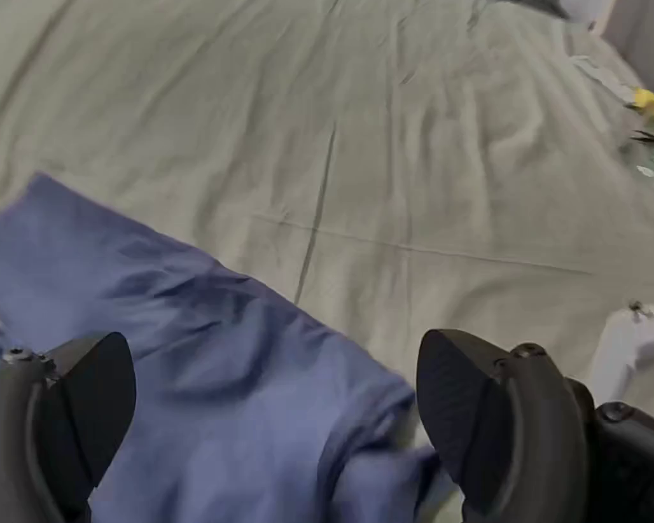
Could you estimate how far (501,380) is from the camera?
77mm

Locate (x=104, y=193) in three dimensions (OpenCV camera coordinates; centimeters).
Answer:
(-18.8, -5.1, 26.4)

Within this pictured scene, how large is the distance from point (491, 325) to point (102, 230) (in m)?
0.302

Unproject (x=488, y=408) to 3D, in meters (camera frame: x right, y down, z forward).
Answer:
(0.038, 0.036, 0.078)

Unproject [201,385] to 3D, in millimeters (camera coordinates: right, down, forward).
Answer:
(-72, 78, 205)

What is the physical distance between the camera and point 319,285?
0.253m

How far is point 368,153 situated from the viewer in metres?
0.325

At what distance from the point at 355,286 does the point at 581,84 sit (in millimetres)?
545

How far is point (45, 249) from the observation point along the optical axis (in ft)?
0.742

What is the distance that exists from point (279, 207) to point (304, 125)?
0.106 metres

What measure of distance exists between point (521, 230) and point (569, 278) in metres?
0.063

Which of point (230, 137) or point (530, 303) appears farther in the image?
point (230, 137)

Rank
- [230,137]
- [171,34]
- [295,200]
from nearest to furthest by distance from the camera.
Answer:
[295,200], [230,137], [171,34]

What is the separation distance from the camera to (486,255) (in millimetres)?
283

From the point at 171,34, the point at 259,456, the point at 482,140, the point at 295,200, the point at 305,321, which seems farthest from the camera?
the point at 171,34

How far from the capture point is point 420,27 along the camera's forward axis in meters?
0.499

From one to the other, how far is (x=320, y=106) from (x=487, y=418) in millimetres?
343

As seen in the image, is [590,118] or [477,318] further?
[590,118]

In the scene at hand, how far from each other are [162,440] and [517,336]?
246 millimetres

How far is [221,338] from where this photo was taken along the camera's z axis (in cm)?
22.1

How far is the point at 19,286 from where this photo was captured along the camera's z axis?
0.206m

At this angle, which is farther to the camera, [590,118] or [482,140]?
[590,118]

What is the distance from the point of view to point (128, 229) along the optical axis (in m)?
0.248
